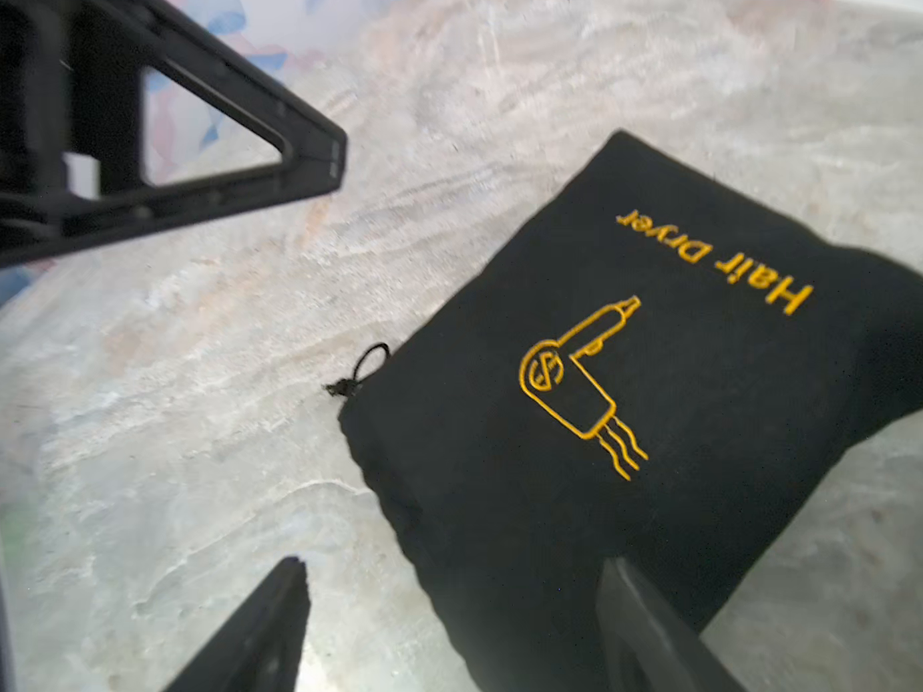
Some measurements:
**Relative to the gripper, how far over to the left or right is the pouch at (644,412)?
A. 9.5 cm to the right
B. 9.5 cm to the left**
A

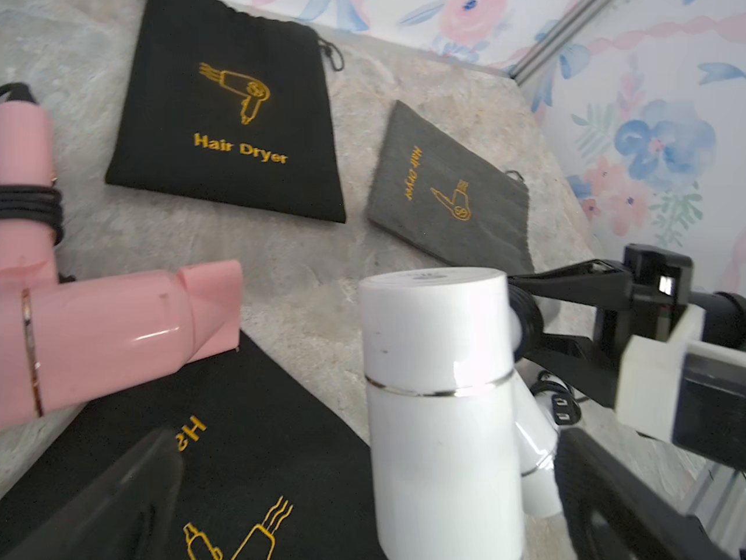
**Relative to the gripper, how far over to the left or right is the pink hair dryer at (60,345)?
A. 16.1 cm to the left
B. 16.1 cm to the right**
A

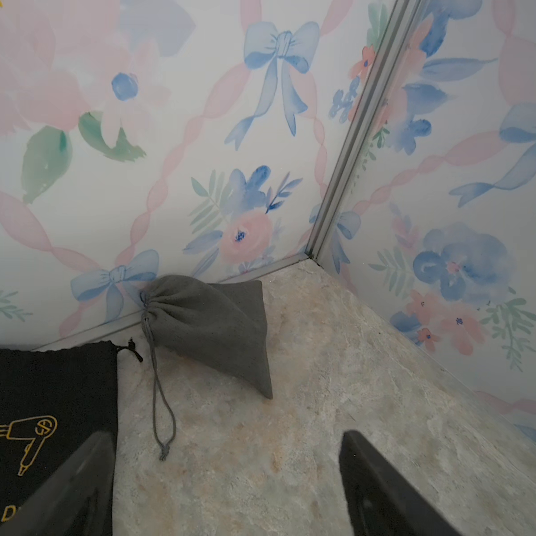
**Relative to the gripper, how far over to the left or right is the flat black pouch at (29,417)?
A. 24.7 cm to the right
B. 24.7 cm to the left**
B

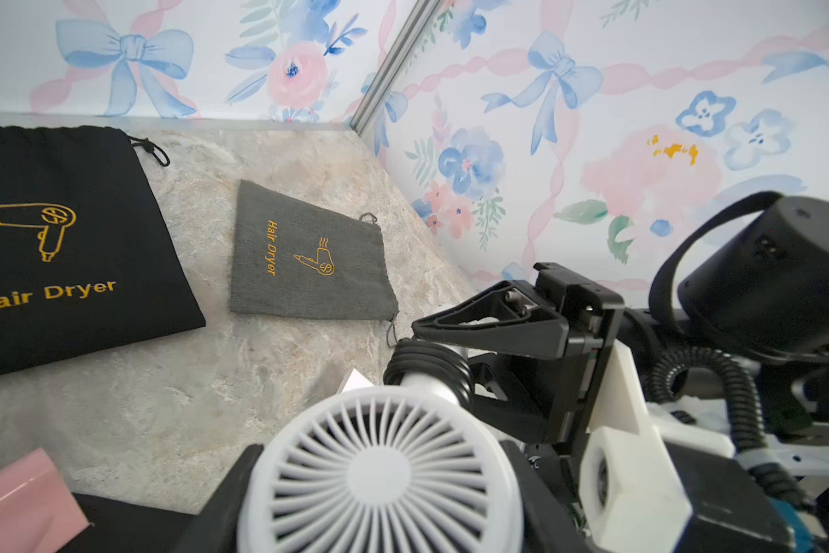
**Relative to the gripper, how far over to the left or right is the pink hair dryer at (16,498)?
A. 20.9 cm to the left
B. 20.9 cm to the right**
A

